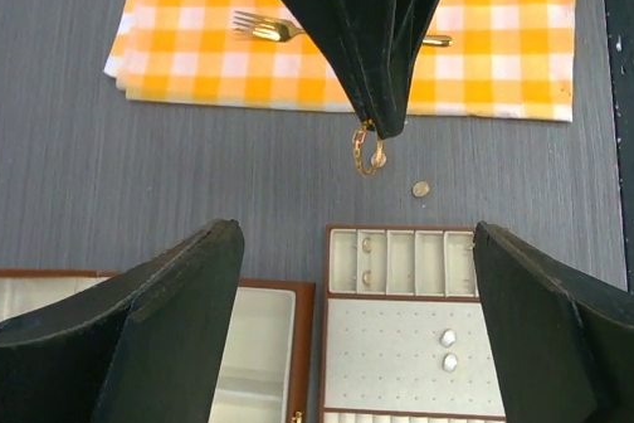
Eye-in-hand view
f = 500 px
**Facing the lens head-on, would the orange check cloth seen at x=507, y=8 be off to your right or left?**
left

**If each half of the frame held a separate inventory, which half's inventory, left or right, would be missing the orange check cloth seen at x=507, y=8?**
left

